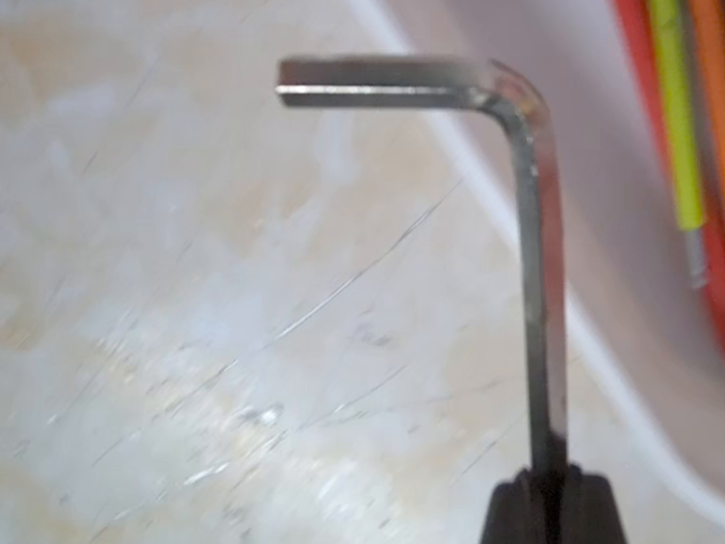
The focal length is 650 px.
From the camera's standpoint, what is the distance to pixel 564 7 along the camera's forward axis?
0.679 feet

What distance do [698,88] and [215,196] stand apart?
172 millimetres

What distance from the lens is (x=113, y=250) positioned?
0.259m

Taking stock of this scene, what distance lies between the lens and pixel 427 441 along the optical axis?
0.801ft

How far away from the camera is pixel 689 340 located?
0.213 metres

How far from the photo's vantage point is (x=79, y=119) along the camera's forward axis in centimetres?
25.4

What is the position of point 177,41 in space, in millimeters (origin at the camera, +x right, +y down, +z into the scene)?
(-61, -76, 241)

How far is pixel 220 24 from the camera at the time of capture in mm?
237

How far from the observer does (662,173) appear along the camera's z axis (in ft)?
0.682

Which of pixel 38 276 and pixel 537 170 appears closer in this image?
pixel 537 170

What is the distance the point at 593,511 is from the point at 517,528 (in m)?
0.010

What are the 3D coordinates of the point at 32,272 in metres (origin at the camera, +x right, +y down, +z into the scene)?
(-0.109, -0.003, 0.267)

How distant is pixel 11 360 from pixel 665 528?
0.782 ft

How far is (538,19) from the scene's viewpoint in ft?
0.685

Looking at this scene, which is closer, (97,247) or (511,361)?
(511,361)

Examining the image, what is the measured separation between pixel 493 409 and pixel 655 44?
0.435 feet

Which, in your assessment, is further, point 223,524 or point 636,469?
point 223,524

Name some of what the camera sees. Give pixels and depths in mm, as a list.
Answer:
- silver L-shaped hex key [530, 213]: 70 mm
- cream desktop [15, 194]: 264 mm
